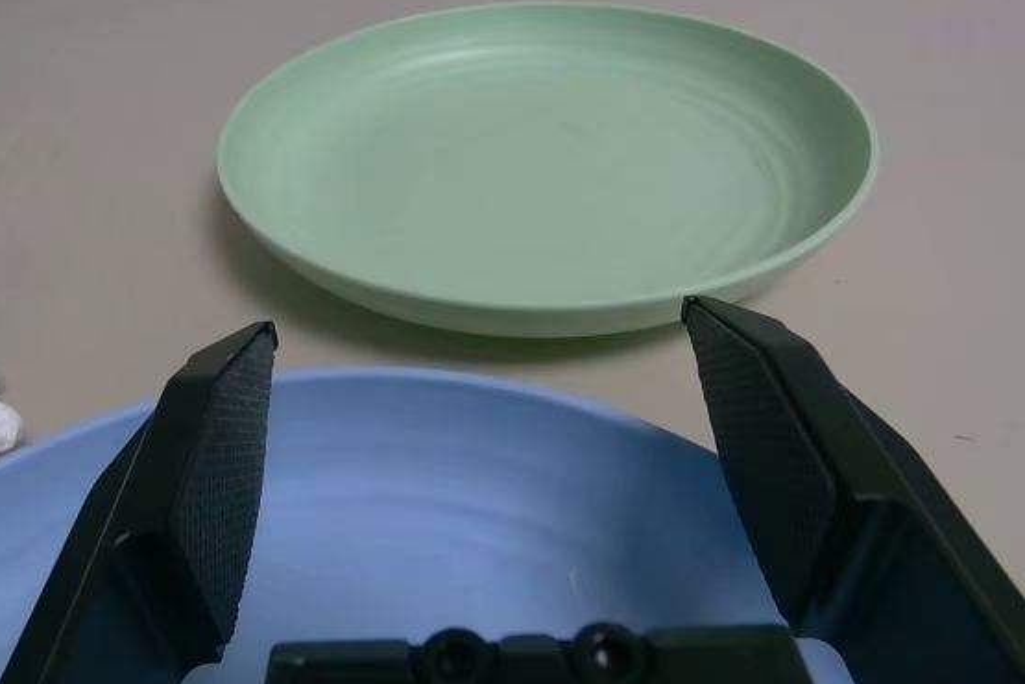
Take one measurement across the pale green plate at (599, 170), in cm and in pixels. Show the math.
True size ≈ 18.4 cm
Edge pixels: (218, 170), (874, 170)
Size in the image = 874 - 218 = 656 px
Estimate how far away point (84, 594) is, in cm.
7.2
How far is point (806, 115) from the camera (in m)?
0.241
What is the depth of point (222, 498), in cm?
9.5
